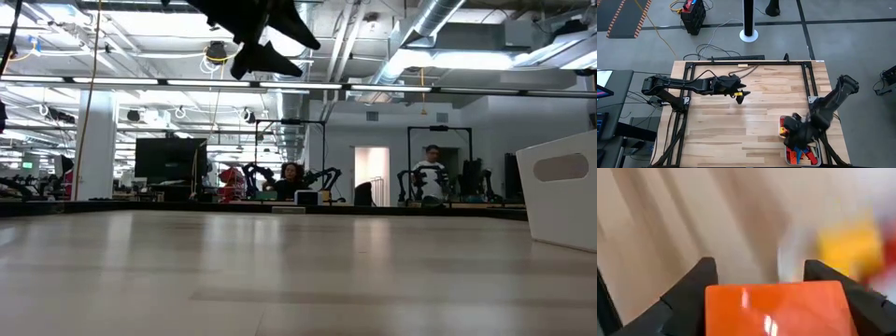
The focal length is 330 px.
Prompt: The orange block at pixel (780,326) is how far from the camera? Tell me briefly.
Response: Estimated at 2.8 in.

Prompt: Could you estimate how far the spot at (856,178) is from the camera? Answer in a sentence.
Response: It's 10.7 in away.

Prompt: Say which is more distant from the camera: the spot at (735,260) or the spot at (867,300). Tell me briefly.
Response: Looks like the spot at (735,260).

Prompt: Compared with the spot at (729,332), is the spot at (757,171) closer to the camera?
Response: no

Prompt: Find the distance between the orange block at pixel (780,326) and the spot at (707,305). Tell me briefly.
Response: About 0.7 in, straight-line.

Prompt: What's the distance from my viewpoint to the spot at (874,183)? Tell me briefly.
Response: Around 10.6 in.

